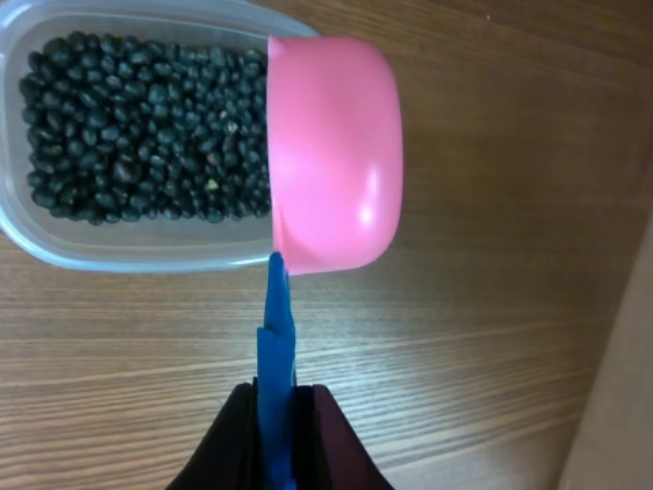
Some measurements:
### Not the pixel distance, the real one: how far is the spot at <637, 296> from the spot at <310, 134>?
I'd say 0.511 m.

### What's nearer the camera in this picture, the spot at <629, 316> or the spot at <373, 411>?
The spot at <373, 411> is closest.

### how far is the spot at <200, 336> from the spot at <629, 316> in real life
About 0.462 m, straight-line.

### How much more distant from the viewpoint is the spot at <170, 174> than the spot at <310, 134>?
I'd say 0.099 m.

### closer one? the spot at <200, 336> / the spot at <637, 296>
The spot at <200, 336>, by the look of it.

